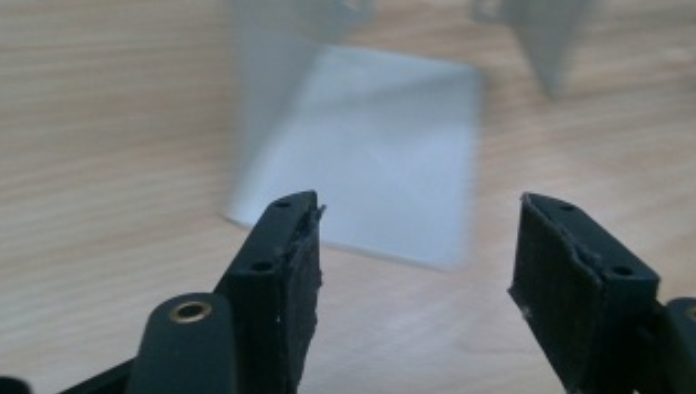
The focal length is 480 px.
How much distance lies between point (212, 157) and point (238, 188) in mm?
22

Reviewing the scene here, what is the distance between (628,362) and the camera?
0.233 feet

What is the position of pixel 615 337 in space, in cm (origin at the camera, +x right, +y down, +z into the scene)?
(4.1, 2.1, 7.0)

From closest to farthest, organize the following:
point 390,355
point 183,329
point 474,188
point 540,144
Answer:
point 183,329 < point 390,355 < point 474,188 < point 540,144

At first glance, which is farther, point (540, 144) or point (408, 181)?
point (540, 144)

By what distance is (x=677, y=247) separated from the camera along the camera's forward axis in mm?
177

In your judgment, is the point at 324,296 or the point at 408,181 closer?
the point at 324,296

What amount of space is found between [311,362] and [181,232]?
0.07 m

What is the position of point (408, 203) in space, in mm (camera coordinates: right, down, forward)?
(24, 3, 187)

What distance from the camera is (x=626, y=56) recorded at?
0.28 meters

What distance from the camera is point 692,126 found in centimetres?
23.4

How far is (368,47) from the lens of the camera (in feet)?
0.89

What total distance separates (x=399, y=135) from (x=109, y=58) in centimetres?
15.4

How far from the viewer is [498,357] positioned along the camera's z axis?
0.14 m

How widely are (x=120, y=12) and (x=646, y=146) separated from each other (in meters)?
0.29

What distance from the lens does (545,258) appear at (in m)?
0.09

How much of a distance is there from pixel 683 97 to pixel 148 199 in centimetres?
27.3

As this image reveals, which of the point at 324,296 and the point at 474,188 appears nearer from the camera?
the point at 324,296

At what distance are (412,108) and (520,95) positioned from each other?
0.199ft

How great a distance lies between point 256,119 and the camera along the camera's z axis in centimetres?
21.7

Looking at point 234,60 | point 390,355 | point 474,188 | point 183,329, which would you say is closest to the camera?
point 183,329

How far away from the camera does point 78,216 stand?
0.18 metres

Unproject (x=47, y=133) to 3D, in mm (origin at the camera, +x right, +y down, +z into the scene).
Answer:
(-126, -27, 206)
